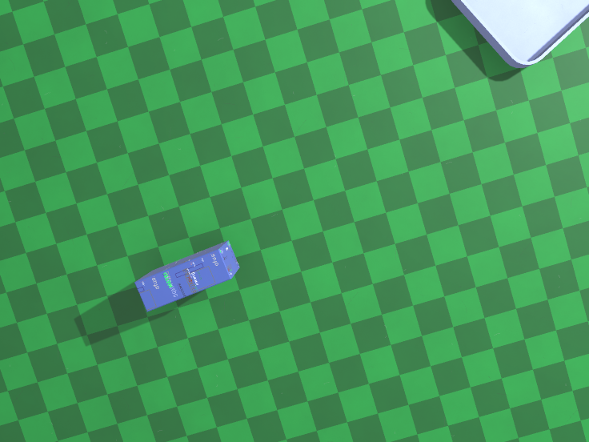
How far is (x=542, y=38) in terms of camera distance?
57.3cm

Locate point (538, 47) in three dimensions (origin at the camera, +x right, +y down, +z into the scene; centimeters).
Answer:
(23.9, -17.0, 57.4)

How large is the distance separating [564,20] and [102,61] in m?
0.458

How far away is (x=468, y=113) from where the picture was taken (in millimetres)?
585

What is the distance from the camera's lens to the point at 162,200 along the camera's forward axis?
0.604 m

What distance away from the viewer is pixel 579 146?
585mm

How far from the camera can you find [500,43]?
558 millimetres

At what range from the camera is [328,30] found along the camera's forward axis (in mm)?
582

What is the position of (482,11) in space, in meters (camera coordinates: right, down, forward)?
(0.184, -0.205, 0.572)

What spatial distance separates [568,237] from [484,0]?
0.822ft

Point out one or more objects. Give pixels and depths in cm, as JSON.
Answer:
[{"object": "box", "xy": [187, 276], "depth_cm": 54.7}]

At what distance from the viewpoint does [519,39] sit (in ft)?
1.882

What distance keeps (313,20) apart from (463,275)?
0.298m

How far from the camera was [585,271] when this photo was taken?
59.6cm
